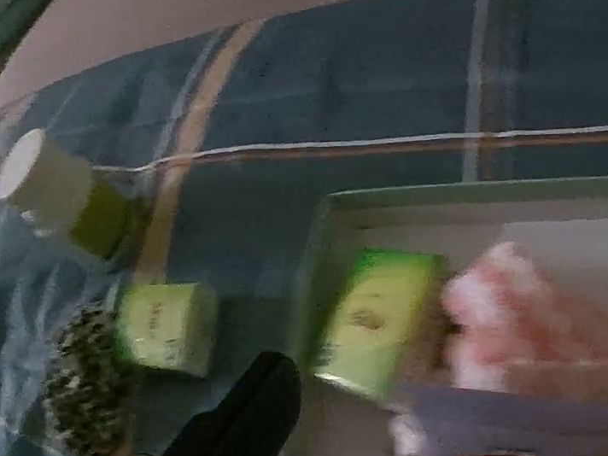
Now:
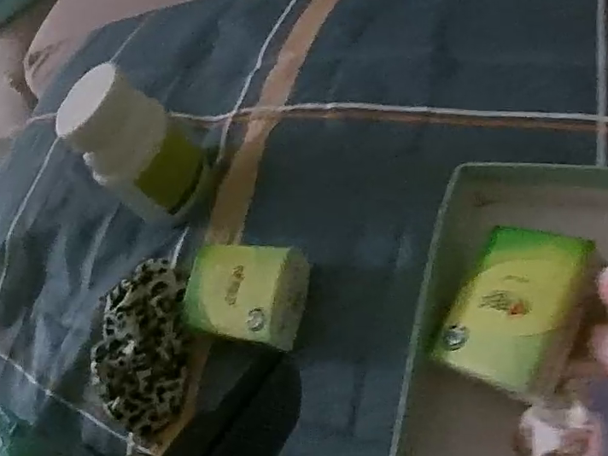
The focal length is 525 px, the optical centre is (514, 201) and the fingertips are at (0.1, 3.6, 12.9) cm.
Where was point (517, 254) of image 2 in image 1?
[376, 274]
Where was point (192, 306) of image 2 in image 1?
[122, 343]
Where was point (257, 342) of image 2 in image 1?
[174, 370]
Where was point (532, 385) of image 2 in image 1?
[390, 394]
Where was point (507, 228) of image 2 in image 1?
[372, 250]
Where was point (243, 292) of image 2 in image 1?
[160, 326]
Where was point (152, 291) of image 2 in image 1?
[90, 332]
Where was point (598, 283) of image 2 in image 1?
[442, 295]
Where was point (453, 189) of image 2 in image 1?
[324, 219]
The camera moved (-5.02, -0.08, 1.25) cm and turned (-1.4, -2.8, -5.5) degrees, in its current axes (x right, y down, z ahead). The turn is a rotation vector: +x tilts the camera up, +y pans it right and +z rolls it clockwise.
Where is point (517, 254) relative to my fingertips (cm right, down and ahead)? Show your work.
In image 1: (376, 274)
Lens distortion: small
Without the rotation = (376, 274) rotated by (1.4, 2.8, 5.5) degrees = (398, 248)
Disparity in x = 398 − 517 = -119 px
Pixels from centre = 398 − 514 = -116 px
Depth = (focal length × move right − pixels from centre × move ahead) ÷ disparity = (525 × (-5.02) − (-116) × 1.25) ÷ (-119) = (-2635.5 − (-145)) ÷ (-119) = -2490.5 ÷ (-119) = 20.9 cm
Right of the camera = (x − centre x) × depth ÷ focal length = (517 − 514) × 20.9 ÷ 525 = 0.1 cm
Down from the camera = (y − centre y) × depth ÷ focal length = (254 − 201) × 20.9 ÷ 525 = 2.1 cm
From the fingertips = (right, down, depth) − fingertips = (0.1, 2.1, 20.9) − (0.1, 3.6, 12.9) = (0.0, -1.5, 8.0) cm
Between the fingers? no
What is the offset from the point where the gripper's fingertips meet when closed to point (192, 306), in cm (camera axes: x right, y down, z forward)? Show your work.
In image 1: (122, 343)
Lens distortion: too large to triangulate
Depth ≈ 21.8 cm
Right of the camera ≈ -15.7 cm
Down from the camera ≈ 5.2 cm
From the fingertips = (right, down, depth) − fingertips = (-15.7, 5.2, 21.8) − (0.1, 3.6, 12.9) = (-15.8, 1.6, 8.9) cm
Between the fingers? no
